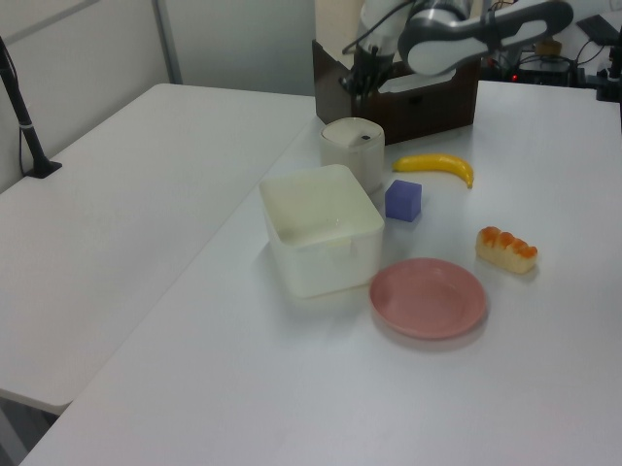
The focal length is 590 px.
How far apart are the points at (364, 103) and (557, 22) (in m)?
0.457
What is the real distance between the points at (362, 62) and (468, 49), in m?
0.249
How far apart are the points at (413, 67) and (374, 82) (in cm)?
22.9
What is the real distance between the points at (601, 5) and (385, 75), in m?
0.439
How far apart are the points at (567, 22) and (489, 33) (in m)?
0.108
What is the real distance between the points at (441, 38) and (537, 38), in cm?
14.0
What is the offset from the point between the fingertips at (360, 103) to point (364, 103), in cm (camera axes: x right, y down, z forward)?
0.9, 0.3, -1.3
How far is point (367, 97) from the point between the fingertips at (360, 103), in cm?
3.1
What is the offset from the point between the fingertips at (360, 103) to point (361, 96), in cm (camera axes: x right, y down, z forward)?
-0.1, -0.6, -3.6
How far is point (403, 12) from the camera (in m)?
0.987
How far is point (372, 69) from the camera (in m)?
1.112
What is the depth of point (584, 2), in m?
0.845
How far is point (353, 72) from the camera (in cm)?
115.1
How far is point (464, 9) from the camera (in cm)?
95.9
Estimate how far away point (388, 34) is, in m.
1.027
